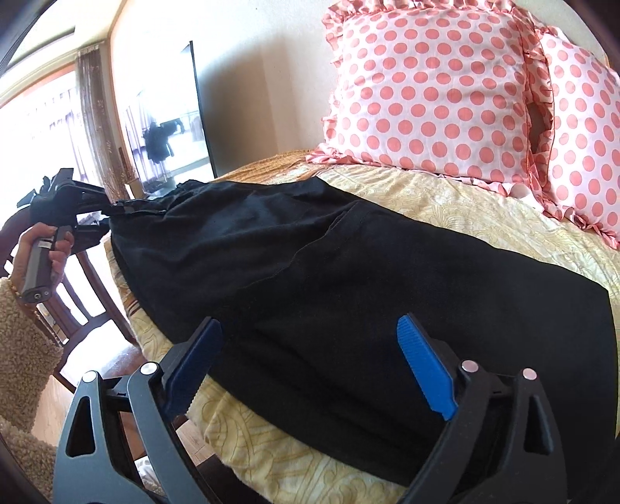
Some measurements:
Depth comparison between the spot at pixel <398, 249> and the spot at pixel <313, 95>: which is farther? the spot at pixel <313, 95>
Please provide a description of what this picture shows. The picture shows a black garment spread across a bed with a yellowish patterned cover and pink polka-dot pillows, while a hand at the left holds a gripper device at the fabric's edge and another gripper's jaws appear in the foreground.
Distance of the spot at pixel <333, 398> from the lens? 11.2 centimetres
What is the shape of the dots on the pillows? The dots on the pillows are round.
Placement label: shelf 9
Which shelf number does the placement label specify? The placement label specifies shelf 9.
Where along the depth axis is the yellow patterned cover seen at <484, 206>, counting from the camera? 27.4 centimetres
